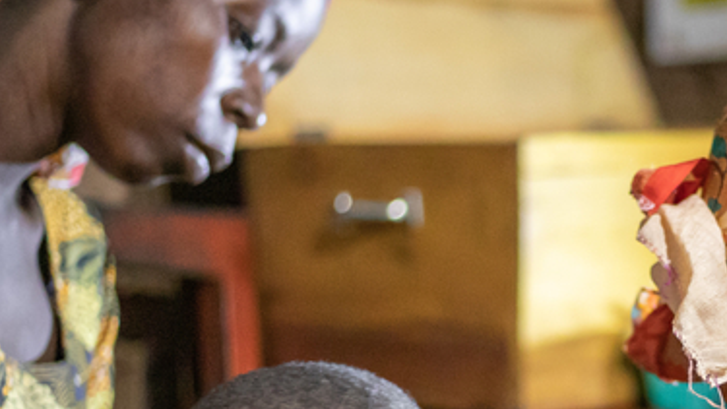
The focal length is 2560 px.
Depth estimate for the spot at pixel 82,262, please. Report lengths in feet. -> About 6.8 feet from the camera.
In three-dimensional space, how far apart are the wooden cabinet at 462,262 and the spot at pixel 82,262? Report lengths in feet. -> Approximately 1.8 feet.
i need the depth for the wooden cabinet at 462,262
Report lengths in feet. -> Estimated at 8.4 feet.
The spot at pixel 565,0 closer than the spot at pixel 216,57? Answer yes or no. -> No.
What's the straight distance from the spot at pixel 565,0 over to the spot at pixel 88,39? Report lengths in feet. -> I'd say 3.6 feet.
